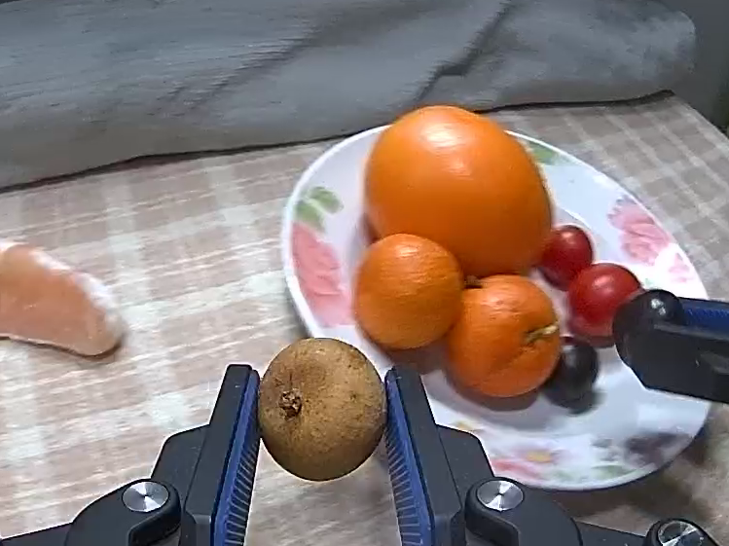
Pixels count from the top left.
<question>Work out how far the small round brown fruit is from the camera's viewpoint.
A. 4cm B. 2cm C. 6cm D. 11cm</question>
<answer>D.</answer>
<question>Exceeds 5cm in width: the small round brown fruit?
A. No B. Yes</question>
<answer>A.</answer>
